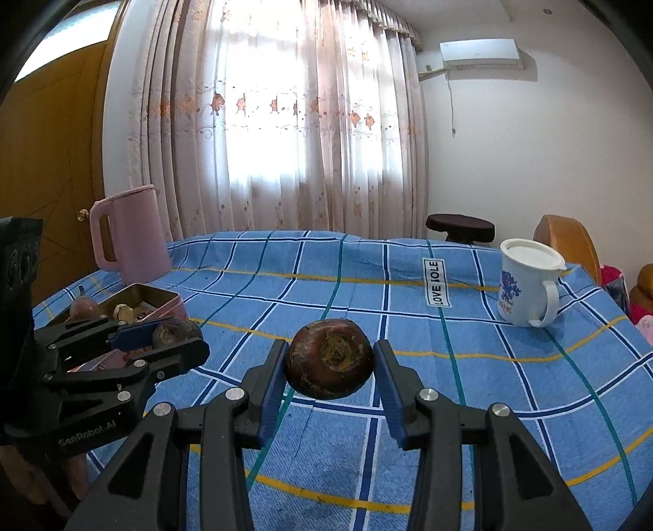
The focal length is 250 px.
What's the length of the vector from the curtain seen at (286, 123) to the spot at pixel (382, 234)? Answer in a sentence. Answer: Measured in 3D, the distance from the curtain seen at (286, 123) to the spot at pixel (382, 234) is 4.1 ft.
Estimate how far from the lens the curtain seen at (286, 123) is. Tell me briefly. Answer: The depth of the curtain seen at (286, 123) is 4.0 ft.
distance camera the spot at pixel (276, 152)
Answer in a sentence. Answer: The estimated depth of the spot at pixel (276, 152) from the camera is 4.1 ft.
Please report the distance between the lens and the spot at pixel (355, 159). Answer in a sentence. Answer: The distance from the camera to the spot at pixel (355, 159) is 5.3 ft.
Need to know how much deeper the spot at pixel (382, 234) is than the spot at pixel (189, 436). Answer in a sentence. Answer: How much farther the spot at pixel (382, 234) is than the spot at pixel (189, 436) from the camera: 6.8 ft.
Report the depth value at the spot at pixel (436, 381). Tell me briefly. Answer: The spot at pixel (436, 381) sits 0.7 ft from the camera.
